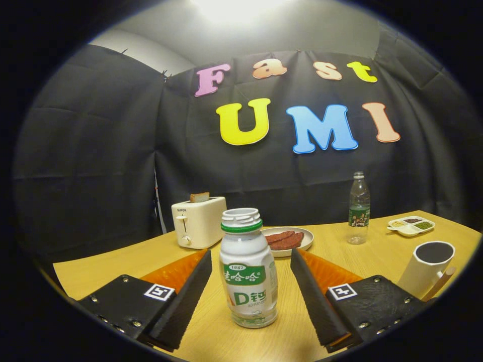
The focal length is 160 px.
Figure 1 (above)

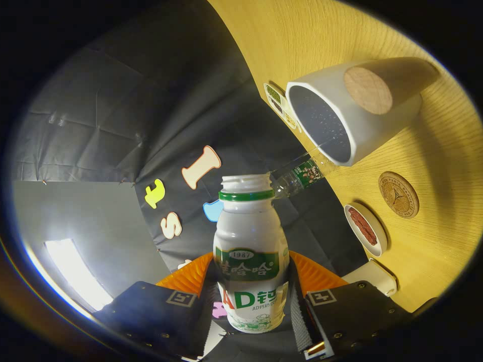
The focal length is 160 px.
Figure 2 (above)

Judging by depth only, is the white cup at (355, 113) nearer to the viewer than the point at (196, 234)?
yes

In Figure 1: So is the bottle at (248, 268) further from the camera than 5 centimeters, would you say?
yes

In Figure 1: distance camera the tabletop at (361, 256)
approximately 26.5 centimeters

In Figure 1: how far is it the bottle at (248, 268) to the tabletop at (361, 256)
approximately 32.3 centimeters

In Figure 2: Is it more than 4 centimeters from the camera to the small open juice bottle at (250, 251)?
yes

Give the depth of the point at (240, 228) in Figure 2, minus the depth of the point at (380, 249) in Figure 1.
-16.3 centimeters

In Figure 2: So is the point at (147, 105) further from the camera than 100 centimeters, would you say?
no

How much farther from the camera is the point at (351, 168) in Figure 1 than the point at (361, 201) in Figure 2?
32.7 centimeters

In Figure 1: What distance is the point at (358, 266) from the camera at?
approximately 23.1 centimeters

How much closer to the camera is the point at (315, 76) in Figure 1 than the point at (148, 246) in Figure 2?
42.1 centimeters

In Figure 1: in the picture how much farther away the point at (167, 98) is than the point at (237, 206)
approximately 13.0 centimeters

